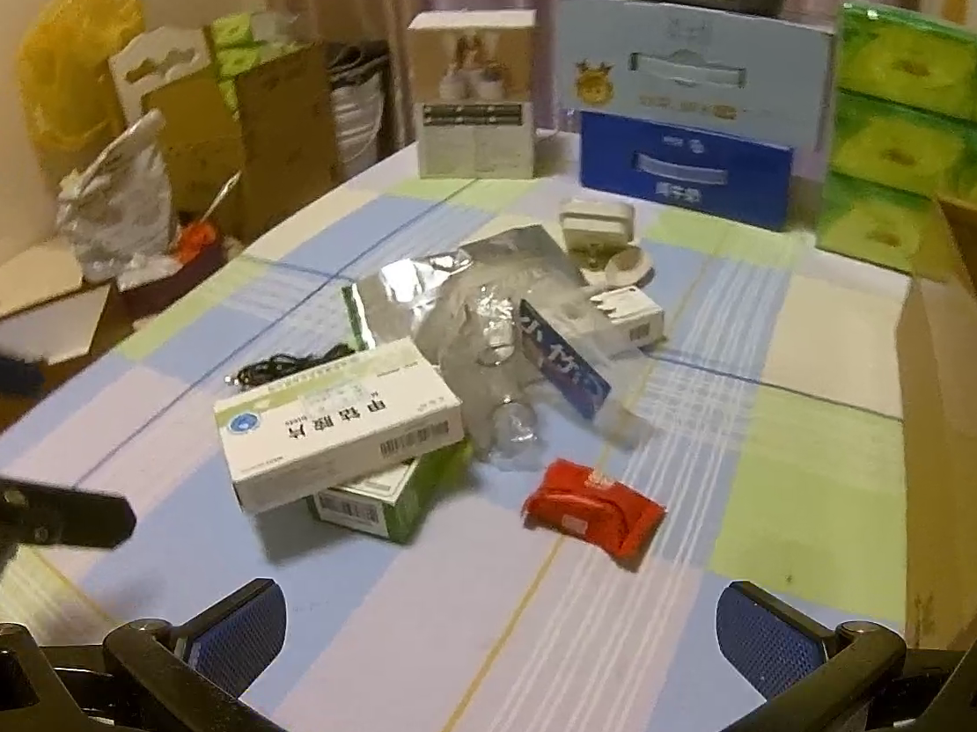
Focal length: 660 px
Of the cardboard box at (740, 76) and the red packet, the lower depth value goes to the red packet.
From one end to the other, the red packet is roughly 6 centimetres.
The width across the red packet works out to 3 centimetres.
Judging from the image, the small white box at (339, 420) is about 12 centimetres long.
